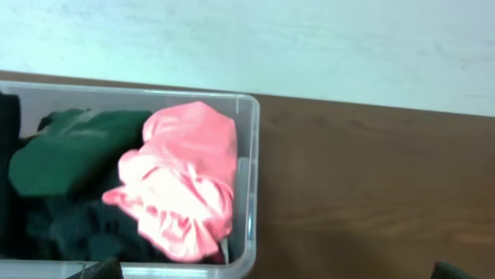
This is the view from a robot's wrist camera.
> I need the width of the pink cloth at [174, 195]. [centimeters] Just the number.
12.0
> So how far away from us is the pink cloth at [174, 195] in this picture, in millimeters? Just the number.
300
